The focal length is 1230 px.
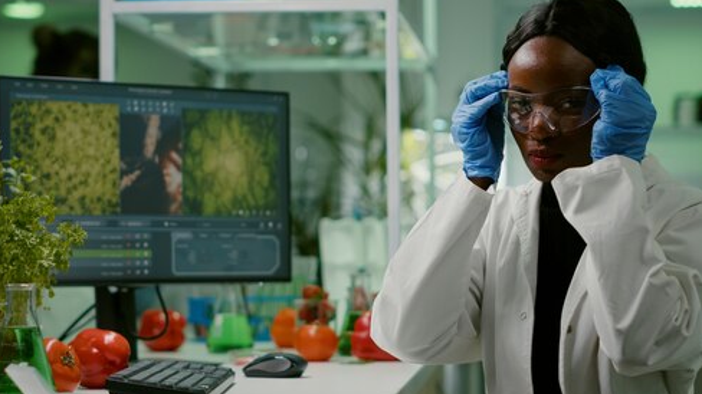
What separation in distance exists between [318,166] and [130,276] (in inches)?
126

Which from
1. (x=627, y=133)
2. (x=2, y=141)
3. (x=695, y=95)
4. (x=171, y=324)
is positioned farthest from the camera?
(x=695, y=95)

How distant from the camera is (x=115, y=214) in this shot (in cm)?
235

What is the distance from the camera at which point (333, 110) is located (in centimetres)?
551

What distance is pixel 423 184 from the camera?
3.82 m

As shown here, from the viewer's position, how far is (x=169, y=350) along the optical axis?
2.67m

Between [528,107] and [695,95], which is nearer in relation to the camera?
[528,107]

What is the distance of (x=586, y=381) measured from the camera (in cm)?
182

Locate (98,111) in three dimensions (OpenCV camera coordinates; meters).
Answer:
(-0.48, -0.16, 2.34)

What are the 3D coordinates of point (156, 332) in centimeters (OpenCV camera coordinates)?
(-41, 29, 260)

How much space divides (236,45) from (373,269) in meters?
0.71

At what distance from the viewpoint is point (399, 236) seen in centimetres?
257

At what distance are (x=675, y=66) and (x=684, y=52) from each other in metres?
0.08

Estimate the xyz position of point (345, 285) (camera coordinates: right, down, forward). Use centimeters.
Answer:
(-1, 20, 284)

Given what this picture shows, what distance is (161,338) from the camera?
2639 mm

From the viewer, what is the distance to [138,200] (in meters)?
2.37

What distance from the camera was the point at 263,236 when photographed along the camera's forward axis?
248 centimetres

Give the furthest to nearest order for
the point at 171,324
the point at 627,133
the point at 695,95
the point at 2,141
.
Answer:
the point at 695,95 > the point at 171,324 > the point at 2,141 > the point at 627,133

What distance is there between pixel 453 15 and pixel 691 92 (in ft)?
3.66

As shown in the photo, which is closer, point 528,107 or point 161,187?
point 528,107

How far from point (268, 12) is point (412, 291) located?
41.2 inches

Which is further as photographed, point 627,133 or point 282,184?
point 282,184

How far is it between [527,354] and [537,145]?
0.32 meters
